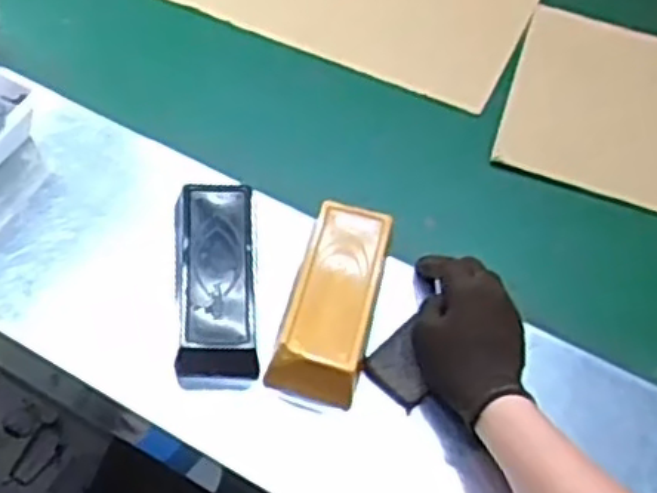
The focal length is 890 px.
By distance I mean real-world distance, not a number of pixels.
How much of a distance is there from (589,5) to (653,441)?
56.9 cm

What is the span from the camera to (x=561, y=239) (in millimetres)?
825

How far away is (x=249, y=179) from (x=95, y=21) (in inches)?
9.39

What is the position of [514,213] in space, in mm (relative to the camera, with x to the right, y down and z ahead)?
(166, -29, 835)

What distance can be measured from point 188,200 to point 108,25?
14.04 inches

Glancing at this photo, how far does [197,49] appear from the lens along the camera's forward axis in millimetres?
937

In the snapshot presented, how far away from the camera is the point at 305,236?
2.345 feet

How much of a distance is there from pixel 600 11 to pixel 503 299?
1.670 ft

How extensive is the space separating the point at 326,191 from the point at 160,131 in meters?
0.201

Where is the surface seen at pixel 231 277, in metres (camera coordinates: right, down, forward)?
(-0.072, 0.023, 0.653)

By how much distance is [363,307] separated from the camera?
0.647 metres

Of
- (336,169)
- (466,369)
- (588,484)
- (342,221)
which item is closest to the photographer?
(588,484)

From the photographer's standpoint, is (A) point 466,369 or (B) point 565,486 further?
(A) point 466,369

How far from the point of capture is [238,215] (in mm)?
676

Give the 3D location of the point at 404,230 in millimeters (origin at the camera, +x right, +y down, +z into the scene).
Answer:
(73, -15, 891)

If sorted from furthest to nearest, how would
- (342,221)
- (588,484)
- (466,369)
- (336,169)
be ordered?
1. (336,169)
2. (342,221)
3. (466,369)
4. (588,484)

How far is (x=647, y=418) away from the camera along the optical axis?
0.661 metres

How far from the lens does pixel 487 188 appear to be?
83.6 cm

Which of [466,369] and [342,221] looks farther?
[342,221]

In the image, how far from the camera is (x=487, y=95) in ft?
2.860

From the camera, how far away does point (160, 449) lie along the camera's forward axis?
2.077ft

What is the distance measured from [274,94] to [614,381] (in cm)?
44.1

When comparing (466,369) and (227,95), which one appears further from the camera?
(227,95)
